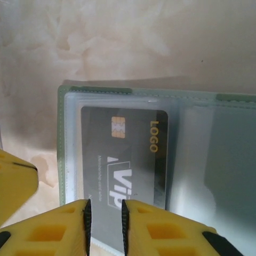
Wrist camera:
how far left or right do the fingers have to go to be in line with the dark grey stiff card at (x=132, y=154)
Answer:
1.4 cm to the right
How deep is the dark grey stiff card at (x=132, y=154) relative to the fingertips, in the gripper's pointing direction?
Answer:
2.7 cm
